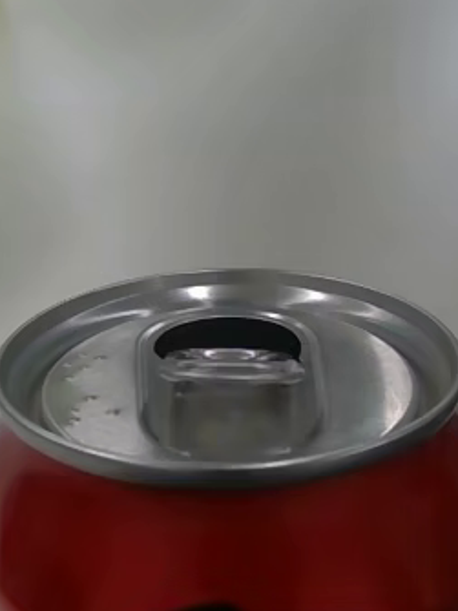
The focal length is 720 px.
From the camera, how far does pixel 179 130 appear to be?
39.5 centimetres

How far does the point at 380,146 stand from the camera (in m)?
0.385

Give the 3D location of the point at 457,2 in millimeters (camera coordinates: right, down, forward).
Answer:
(174, -231, 551)

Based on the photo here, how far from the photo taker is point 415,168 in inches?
14.54

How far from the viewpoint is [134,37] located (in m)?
0.490

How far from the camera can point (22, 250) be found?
1.024ft

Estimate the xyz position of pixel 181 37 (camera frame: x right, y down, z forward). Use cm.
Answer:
(-3.2, -18.1, 49.2)

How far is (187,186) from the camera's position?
35.2 centimetres

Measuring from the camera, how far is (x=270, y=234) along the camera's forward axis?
325 millimetres

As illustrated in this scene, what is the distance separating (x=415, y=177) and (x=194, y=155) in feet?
0.371

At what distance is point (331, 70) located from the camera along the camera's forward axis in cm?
45.8

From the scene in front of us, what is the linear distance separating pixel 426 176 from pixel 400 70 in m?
0.128

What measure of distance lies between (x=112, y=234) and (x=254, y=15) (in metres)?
0.279

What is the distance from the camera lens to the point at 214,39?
19.29 inches

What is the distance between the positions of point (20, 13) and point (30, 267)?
29.7 centimetres

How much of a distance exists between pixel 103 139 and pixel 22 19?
0.185 m

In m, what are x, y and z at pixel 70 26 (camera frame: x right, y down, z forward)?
(-0.110, -0.193, 0.505)

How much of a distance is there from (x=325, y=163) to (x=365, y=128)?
0.047m
